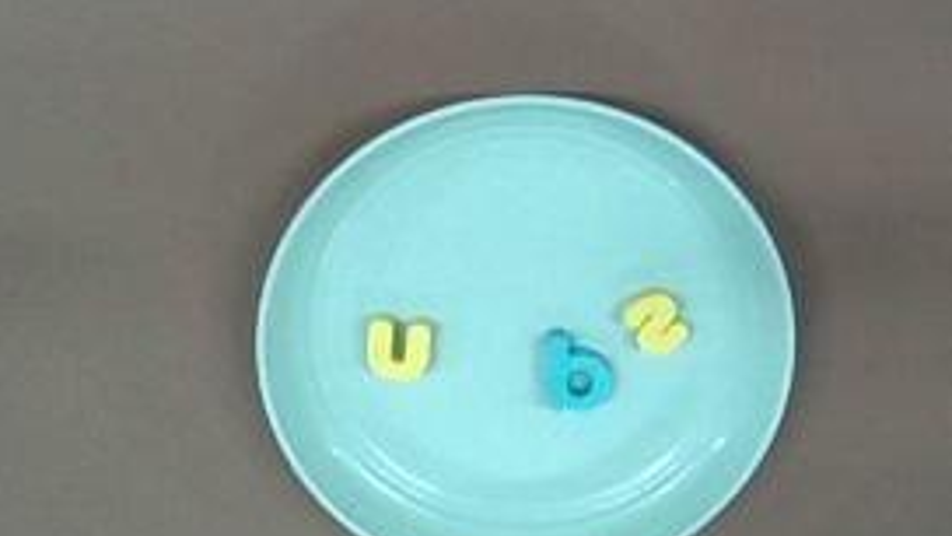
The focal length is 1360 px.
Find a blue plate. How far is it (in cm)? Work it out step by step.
Pixel: (526, 313)
Edge pixels: (257, 341), (792, 341)
Span in the image = 792 − 257 = 535 px
Real span ≈ 19.7 cm
Distance = focal length × real span / span in the image = 1360 × 19.7 / 535 = 50.1 cm
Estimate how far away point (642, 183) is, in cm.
50.1
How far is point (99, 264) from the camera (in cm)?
50.7
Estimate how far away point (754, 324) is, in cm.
50.9
